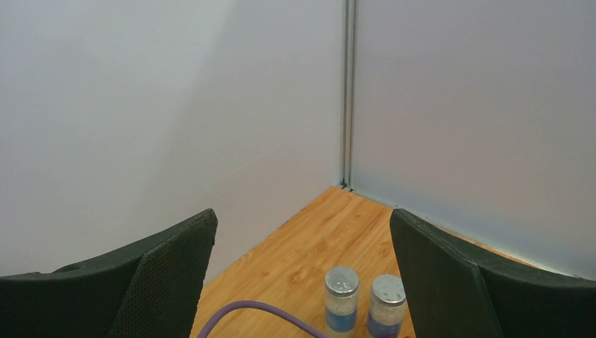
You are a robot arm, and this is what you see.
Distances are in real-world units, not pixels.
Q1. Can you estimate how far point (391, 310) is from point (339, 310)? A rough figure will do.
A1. They're about 9 cm apart.

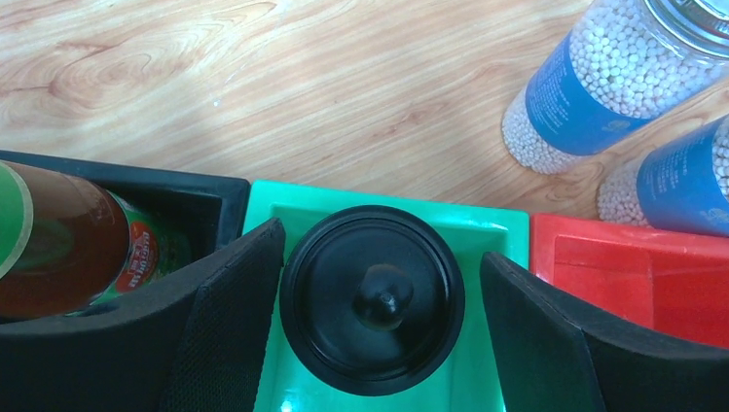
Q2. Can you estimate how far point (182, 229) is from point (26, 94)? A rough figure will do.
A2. They're about 15 cm apart.

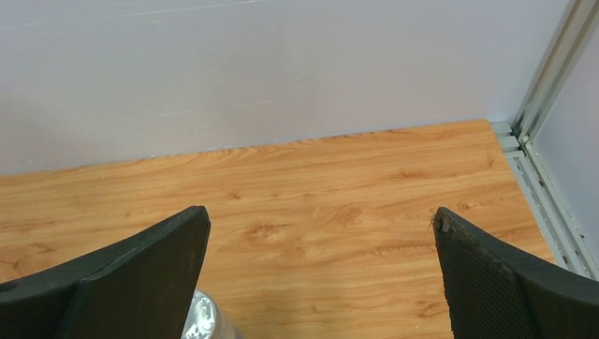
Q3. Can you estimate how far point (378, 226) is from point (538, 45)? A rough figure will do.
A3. They're about 32 cm apart.

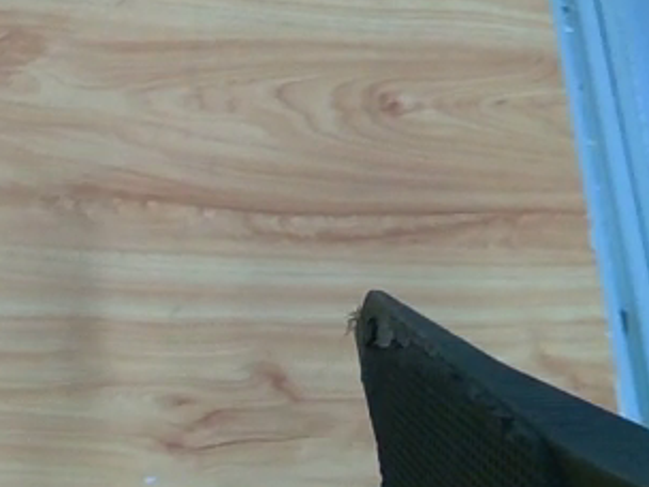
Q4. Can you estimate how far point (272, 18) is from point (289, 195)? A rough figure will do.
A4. They're about 8 cm apart.

